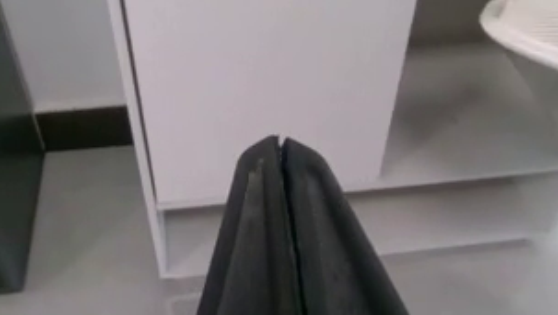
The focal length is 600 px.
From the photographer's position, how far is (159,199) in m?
0.614

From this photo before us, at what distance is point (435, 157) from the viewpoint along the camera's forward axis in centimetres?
68.7

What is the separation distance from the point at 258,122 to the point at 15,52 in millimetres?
396

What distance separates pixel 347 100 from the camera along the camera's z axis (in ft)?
1.871

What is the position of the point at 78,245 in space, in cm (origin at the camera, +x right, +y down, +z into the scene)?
(-25.8, 11.3, 75.2)

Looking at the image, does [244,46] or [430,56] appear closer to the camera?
[244,46]

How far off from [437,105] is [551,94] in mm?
124

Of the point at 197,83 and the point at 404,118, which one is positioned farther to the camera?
the point at 404,118

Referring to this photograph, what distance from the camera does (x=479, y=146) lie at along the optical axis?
0.701 meters

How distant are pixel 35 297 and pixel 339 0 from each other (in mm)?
489

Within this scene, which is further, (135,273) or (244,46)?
(135,273)

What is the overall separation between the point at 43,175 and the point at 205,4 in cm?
48.2

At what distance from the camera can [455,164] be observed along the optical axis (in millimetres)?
679

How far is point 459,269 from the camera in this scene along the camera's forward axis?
75.5 cm

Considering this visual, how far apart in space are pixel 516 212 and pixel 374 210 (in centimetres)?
17.9

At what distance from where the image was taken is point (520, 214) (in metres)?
0.779

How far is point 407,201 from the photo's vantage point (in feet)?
2.574

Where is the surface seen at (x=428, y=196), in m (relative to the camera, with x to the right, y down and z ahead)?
(0.191, 0.051, 0.793)

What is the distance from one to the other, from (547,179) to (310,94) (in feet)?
1.152

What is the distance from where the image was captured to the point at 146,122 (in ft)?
1.789

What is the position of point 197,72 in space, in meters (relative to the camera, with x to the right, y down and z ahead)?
(-0.070, -0.073, 0.519)
